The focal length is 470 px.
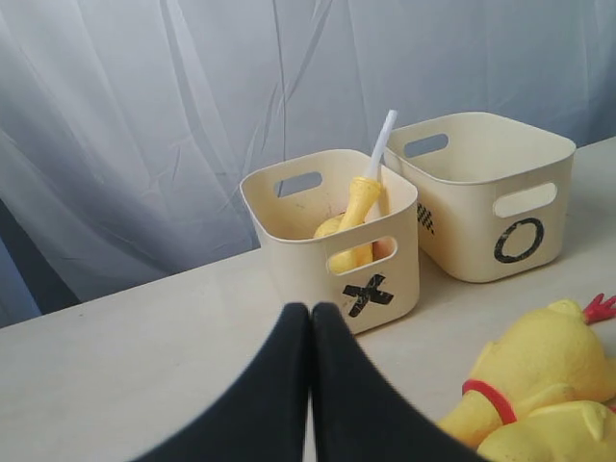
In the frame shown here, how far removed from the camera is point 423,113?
933 mm

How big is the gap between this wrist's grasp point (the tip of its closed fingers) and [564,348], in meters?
0.354

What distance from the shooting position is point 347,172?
2.266ft

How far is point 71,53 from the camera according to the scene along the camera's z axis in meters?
0.765

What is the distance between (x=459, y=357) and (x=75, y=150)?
2.353 feet

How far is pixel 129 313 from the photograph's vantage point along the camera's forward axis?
682 millimetres

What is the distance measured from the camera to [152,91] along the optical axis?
0.800 m

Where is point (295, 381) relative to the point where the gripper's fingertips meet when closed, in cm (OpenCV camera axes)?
(-0.4, -0.2, -3.7)

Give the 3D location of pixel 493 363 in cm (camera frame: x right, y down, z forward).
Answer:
(15.8, 13.0, 40.4)

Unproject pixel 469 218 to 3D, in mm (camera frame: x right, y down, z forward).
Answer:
(185, 9, 541)

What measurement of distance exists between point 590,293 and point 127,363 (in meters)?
0.552

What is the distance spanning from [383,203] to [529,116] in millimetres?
575

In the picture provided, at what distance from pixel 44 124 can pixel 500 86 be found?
2.800 feet

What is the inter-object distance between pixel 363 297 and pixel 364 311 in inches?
0.76

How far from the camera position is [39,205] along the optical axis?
0.912 meters

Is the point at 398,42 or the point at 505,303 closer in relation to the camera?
the point at 505,303

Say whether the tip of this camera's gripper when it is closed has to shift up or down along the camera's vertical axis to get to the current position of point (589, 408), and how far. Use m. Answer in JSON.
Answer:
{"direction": "down", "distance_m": 0.108}

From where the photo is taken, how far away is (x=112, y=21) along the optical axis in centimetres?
74.9

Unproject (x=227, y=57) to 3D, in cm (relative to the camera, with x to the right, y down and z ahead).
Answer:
(-13.2, -25.5, 79.6)

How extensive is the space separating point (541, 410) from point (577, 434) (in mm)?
32

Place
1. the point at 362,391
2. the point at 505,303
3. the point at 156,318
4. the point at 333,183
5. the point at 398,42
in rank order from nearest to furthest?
the point at 362,391, the point at 505,303, the point at 156,318, the point at 333,183, the point at 398,42

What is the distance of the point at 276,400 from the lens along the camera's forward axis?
7.4cm

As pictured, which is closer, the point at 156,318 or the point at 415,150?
the point at 156,318

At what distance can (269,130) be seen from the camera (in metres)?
0.862

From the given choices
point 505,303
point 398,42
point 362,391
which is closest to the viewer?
point 362,391

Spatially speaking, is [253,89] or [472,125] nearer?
[472,125]

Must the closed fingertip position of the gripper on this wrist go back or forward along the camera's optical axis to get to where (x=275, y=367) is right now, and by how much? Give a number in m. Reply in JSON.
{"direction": "back", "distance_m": 0.035}
